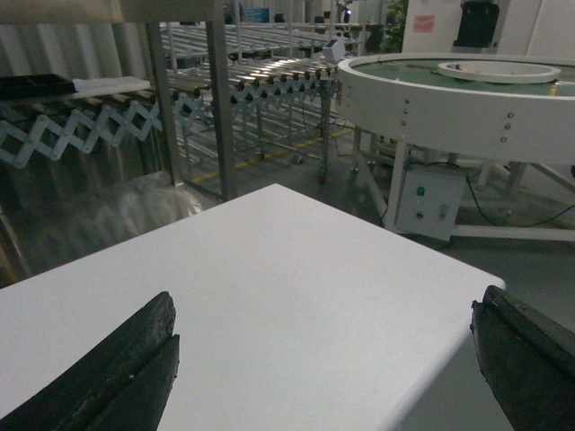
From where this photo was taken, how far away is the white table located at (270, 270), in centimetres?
That's 54.0 centimetres.
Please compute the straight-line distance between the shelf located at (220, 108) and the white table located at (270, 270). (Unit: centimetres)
My estimate is 64.8 centimetres.
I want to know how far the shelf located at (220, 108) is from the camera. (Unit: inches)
I'd say 40.2 inches.
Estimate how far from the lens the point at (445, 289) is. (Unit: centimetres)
Its depth is about 49.7 centimetres.
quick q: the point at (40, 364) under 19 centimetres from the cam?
No
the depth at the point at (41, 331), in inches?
The depth is 17.4 inches.
